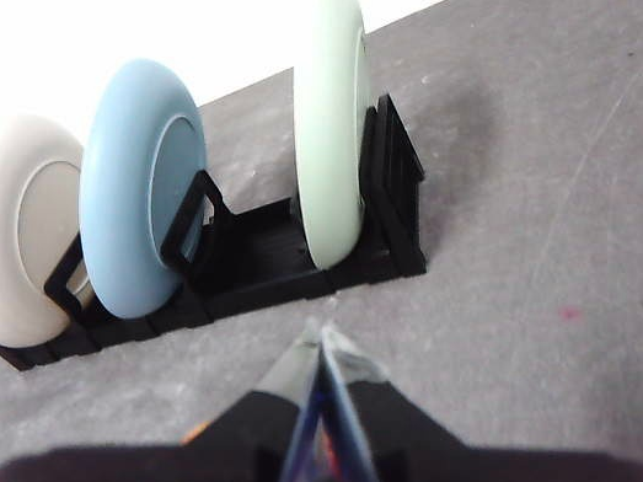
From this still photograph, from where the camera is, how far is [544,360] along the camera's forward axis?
0.293 metres

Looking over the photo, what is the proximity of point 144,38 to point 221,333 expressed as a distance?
1.795ft

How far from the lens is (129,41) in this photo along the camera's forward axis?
31.71 inches

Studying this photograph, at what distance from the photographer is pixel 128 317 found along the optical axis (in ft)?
1.370

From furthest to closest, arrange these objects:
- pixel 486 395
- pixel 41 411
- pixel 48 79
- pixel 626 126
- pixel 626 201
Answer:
pixel 48 79
pixel 41 411
pixel 626 126
pixel 626 201
pixel 486 395

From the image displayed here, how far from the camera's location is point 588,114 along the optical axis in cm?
41.5

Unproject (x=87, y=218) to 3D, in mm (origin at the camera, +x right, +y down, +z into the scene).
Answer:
(-143, -14, 341)

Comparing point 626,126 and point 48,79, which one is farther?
point 48,79

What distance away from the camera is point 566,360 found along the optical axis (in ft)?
0.942

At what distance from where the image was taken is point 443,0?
702mm

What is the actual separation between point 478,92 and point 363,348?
0.281 m

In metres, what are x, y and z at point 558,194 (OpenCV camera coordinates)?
(0.158, -0.031, 0.371)

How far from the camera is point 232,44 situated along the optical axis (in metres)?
0.784

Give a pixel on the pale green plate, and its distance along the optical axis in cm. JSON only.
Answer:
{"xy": [330, 110], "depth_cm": 28.7}

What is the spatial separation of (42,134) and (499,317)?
37.9cm

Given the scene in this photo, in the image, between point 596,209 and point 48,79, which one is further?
point 48,79

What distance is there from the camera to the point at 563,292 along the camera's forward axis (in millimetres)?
317

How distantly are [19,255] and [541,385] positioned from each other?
37.5cm
